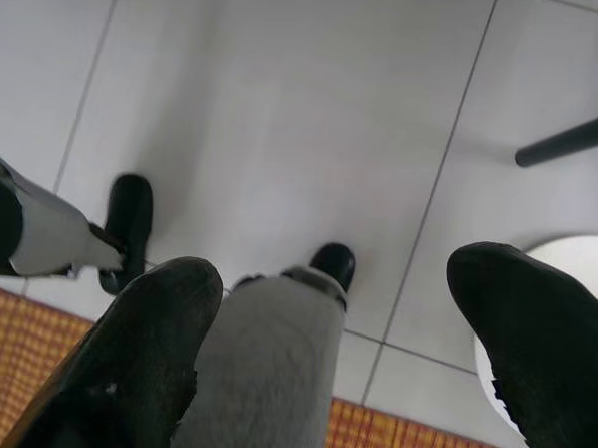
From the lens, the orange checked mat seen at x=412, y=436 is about 23.4 in away.
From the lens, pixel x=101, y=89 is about 25.0 in away.
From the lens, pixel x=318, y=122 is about 23.9 in away.
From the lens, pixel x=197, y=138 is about 24.3 in away.
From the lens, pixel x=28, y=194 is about 13.4 in away.
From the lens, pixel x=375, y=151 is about 23.5 in away.
